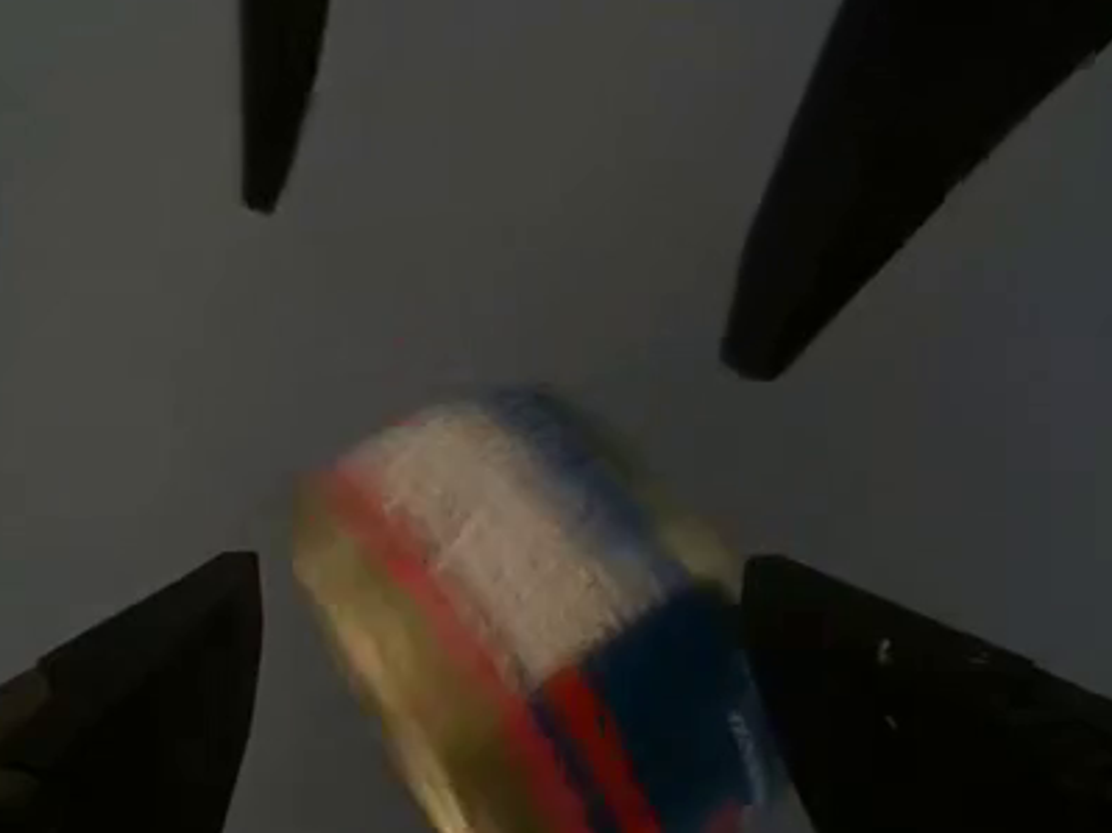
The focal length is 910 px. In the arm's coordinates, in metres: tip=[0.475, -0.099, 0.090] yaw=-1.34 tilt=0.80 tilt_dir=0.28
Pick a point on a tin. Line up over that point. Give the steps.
Tin: pixel (525, 664)
Going straight down, the gripper lands at: (515, 603)
Offset right in the image ≈ 0.000 m
Offset up in the image ≈ -0.007 m
Image right, in the arm's axes = (cos(yaw), sin(yaw)) = (cos(-1.34), sin(-1.34)) = (0.229, -0.973)
Image up, in the arm's axes = (-sin(yaw), cos(yaw)) = (0.973, 0.229)
Move = offset right × image right + offset up × image up = 0.000 × (0.229, -0.973) + (-0.007) × (0.973, 0.229) = (-0.007, -0.002) m
Target = tip + move = (0.475, -0.099) + (-0.007, -0.002) = (0.468, -0.101) m
Length of the move = √((-0.007)² + (-0.002)²) = 0.007 m
Lined up before the move (within 0.02 m)? 0.007 < 0.02, so yes
